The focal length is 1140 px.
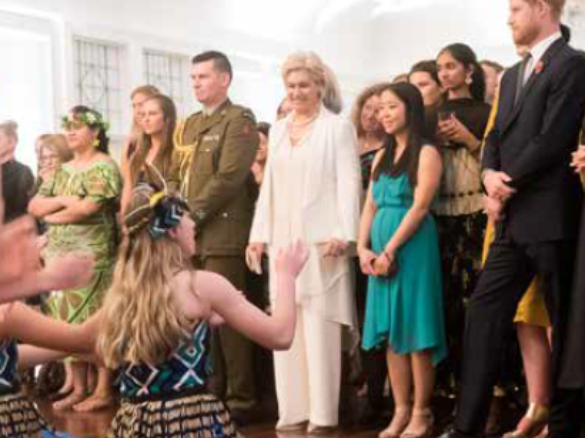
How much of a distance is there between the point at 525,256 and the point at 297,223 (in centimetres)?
133

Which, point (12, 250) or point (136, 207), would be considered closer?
point (12, 250)

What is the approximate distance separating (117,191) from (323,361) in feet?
6.10

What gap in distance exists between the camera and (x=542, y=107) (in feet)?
14.2

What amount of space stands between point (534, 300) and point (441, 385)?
1.01 metres

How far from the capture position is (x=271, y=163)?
5.48 m

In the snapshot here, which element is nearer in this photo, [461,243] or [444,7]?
[461,243]

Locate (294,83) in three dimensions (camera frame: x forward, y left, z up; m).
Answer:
(5.36, -0.01, 0.64)

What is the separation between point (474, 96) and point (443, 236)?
2.20 ft

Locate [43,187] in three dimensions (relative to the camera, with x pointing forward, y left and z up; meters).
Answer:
(6.79, 1.49, 0.19)

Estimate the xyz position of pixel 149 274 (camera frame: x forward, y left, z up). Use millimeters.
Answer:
(3352, 424, -164)

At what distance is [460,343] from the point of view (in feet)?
17.7

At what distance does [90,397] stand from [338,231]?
6.82 feet

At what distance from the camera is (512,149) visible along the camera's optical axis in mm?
4388

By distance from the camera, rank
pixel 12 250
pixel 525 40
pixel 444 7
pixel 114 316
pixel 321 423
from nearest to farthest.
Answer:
pixel 12 250, pixel 114 316, pixel 525 40, pixel 321 423, pixel 444 7

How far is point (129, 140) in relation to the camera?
21.0 feet

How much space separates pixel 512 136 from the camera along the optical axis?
14.4ft

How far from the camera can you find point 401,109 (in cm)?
504

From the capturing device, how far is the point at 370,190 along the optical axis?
5.31 m

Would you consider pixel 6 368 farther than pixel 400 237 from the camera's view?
No

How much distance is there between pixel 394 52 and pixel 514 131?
11413mm

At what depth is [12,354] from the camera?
3.84 meters

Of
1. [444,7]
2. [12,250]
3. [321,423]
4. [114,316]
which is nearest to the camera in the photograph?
[12,250]
